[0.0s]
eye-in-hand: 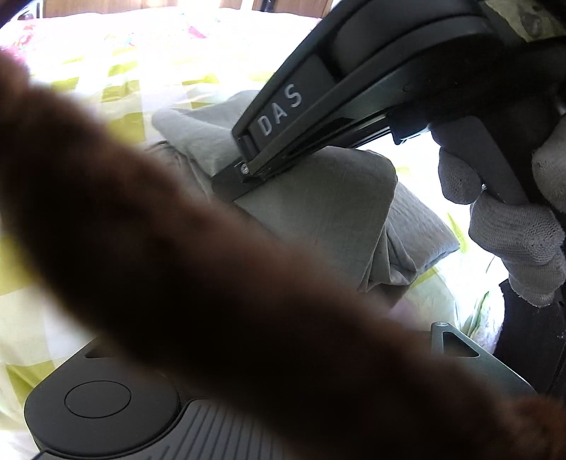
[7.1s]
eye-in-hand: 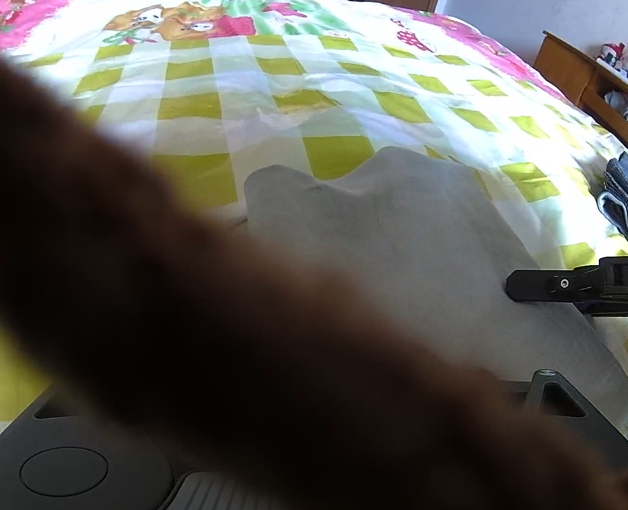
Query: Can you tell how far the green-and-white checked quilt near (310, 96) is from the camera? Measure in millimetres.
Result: 330 mm
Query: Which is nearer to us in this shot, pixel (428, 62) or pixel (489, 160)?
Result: Pixel (489, 160)
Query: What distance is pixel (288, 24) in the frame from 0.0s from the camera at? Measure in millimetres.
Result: 670 mm
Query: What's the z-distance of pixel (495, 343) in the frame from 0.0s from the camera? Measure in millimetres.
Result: 200 mm
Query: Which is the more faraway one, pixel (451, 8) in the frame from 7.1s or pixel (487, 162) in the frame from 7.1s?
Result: Pixel (451, 8) in the frame from 7.1s
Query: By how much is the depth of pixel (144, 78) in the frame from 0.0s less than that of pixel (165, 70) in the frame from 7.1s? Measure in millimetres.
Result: 63 mm
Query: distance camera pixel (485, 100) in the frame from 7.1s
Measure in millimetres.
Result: 448 mm
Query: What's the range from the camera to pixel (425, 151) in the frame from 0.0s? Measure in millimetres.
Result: 360 mm
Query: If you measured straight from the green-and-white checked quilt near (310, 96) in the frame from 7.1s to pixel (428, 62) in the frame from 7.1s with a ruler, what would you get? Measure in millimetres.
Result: 324 mm
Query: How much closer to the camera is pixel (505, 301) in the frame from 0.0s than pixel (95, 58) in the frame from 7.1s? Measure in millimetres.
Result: 124 mm
